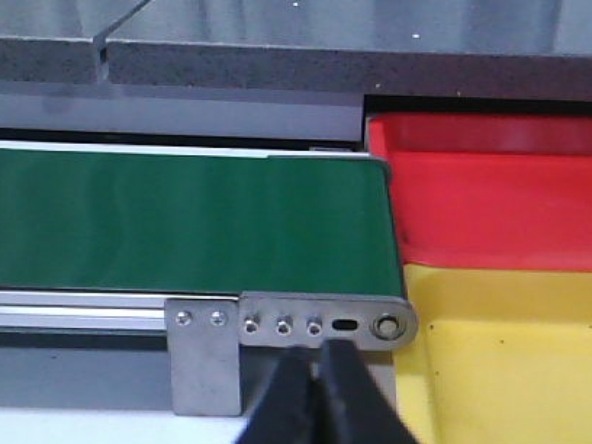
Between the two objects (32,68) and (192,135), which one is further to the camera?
(192,135)

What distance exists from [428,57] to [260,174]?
22.2 centimetres

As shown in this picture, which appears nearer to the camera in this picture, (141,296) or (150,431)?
(141,296)

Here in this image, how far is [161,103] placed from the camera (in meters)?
0.630

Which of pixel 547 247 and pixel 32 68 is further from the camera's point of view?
pixel 32 68

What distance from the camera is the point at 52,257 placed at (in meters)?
0.349

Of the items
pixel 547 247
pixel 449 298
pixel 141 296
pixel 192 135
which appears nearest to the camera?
pixel 141 296

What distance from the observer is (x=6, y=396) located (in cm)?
36.6

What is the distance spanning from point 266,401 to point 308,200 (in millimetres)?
313

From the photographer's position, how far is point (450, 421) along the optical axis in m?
0.347

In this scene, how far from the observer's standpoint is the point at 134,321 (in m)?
0.330

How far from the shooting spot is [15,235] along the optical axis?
0.366m

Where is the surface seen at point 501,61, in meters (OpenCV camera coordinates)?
(0.167, -0.130, 0.576)

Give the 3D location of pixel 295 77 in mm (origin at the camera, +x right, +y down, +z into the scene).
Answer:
(-1, -121, 598)

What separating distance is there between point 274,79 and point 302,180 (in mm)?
200

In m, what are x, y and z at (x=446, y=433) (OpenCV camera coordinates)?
(0.071, 0.100, 0.341)

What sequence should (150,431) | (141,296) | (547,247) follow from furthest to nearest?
(547,247), (150,431), (141,296)

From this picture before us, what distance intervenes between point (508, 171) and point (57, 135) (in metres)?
0.401

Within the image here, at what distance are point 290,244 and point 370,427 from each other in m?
0.278

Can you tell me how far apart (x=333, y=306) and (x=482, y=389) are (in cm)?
10.1

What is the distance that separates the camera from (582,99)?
587 mm

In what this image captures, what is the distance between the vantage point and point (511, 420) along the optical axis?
1.141 feet

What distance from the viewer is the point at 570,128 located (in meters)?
0.608
